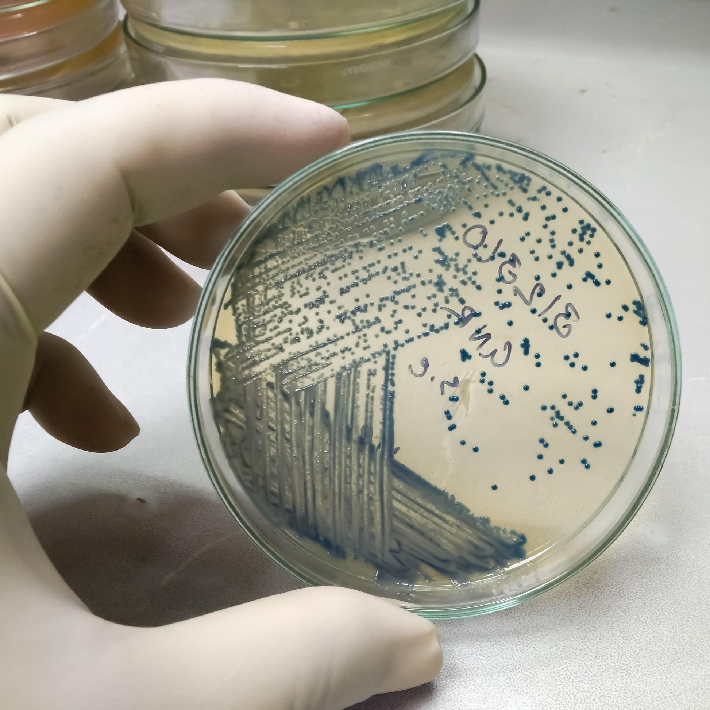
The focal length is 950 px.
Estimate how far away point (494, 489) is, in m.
0.201
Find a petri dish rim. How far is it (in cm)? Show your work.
Position in the image: (627, 234)
Edges: (222, 251), (662, 464)
Apparent size = sqrt((662 - 222)^2 + (464 - 251)^2) = 489 px
Physical size: about 9.8 cm
Depth = focal length * physical size / apparent size = 950 * 9.8 / 489 = 19.0 cm
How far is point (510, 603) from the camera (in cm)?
19.7
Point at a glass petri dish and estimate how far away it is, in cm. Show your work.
Position in the image: (433, 373)
Edges: (188, 369), (678, 376)
Apparent size = sqrt((678 - 188)^2 + (376 - 369)^2) = 490 px
Physical size: about 10.2 cm
Depth = focal length * physical size / apparent size = 950 * 10.2 / 490 = 19.8 cm
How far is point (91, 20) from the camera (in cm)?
28.9
